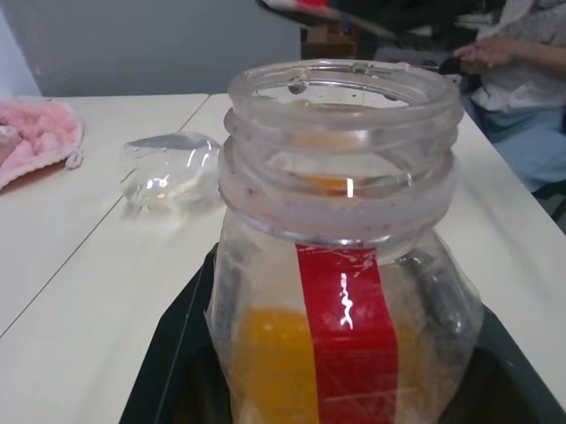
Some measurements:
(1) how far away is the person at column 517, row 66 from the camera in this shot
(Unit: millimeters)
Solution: 964mm
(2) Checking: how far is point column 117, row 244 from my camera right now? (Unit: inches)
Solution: 11.8in
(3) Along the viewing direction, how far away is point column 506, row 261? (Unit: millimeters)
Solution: 259mm
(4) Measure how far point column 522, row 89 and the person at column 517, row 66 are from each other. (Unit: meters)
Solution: 0.065m
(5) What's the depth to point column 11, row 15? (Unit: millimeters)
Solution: 656mm
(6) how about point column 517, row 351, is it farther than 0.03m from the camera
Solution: Yes
